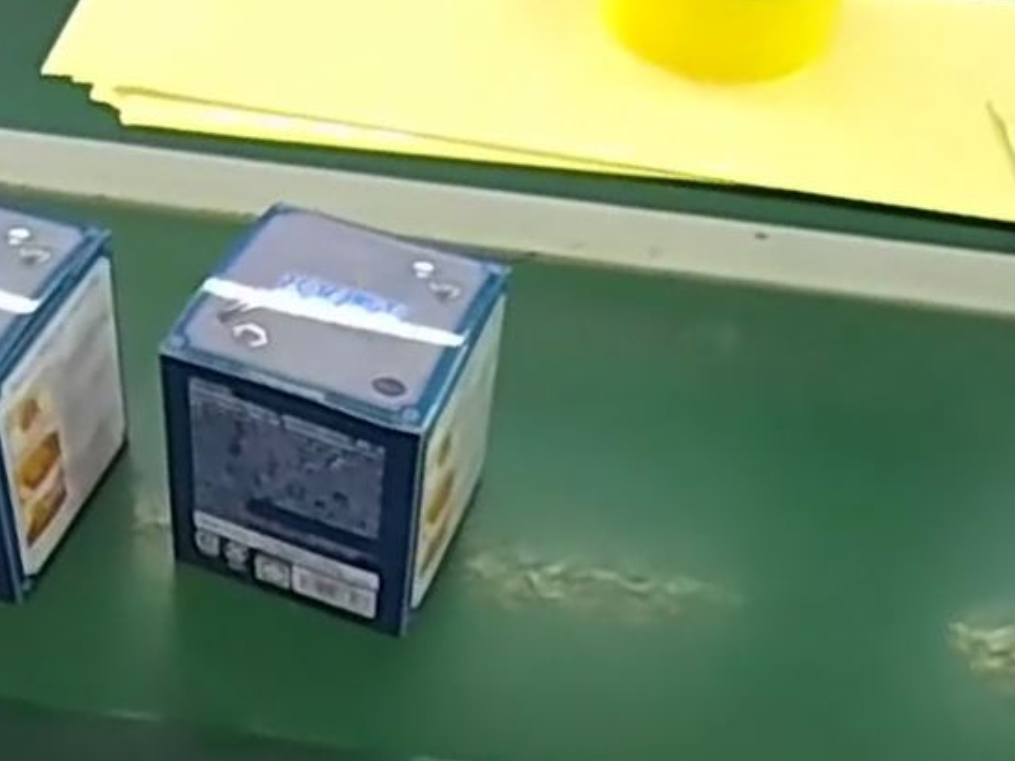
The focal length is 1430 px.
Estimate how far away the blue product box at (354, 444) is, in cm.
44.9
